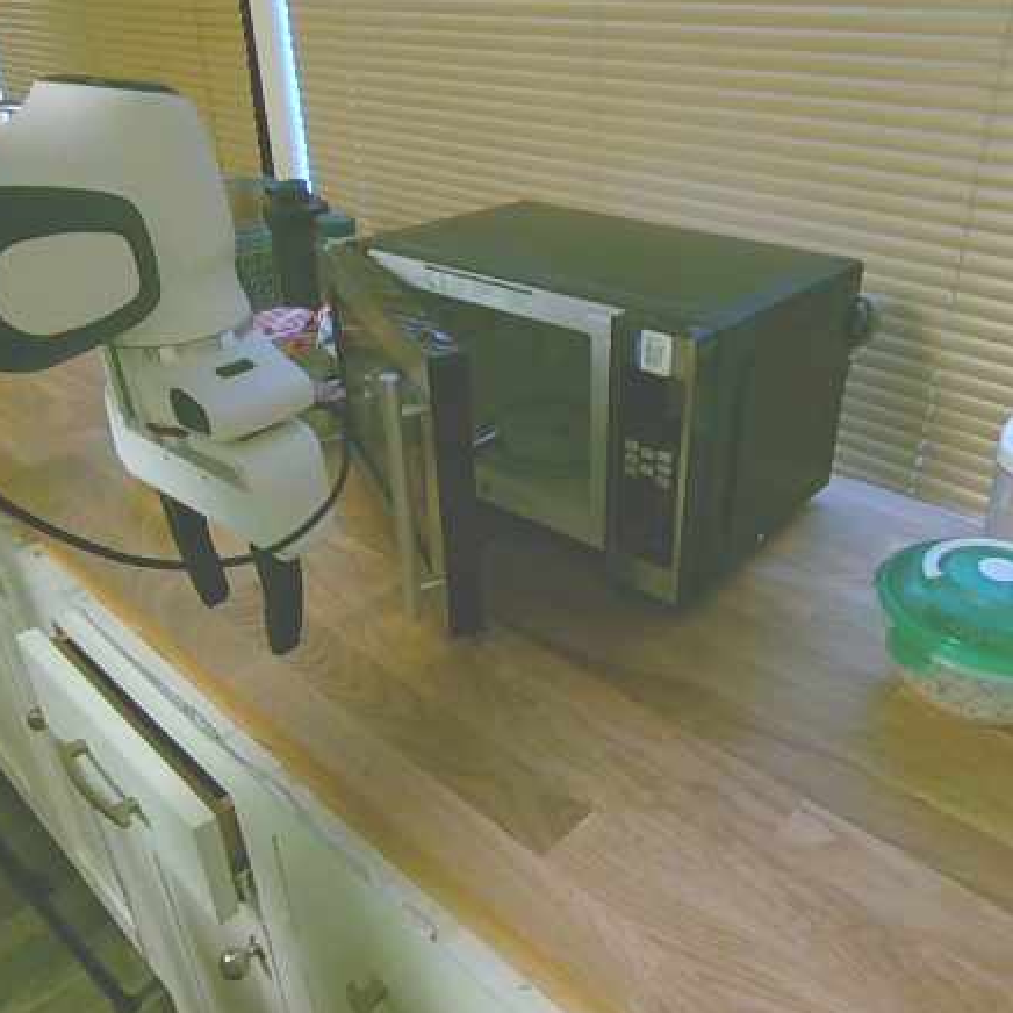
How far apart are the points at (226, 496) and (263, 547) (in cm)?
3.8
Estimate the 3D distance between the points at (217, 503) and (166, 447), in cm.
5.6
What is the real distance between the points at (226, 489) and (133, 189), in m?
0.172
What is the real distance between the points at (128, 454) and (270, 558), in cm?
14.3
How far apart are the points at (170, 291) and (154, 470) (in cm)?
15.7
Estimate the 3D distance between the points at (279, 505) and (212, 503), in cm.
7.7
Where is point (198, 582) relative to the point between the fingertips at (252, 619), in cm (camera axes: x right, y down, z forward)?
-4.0, -2.6, 0.6
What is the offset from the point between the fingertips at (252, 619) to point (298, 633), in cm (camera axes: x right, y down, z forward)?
4.0, 0.7, -2.5
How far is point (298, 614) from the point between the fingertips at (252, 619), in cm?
5.5
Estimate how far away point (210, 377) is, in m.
0.500
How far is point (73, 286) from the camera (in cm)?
42.6
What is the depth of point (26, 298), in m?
0.413
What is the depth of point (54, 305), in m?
0.422
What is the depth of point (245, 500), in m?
0.532
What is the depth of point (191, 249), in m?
0.484
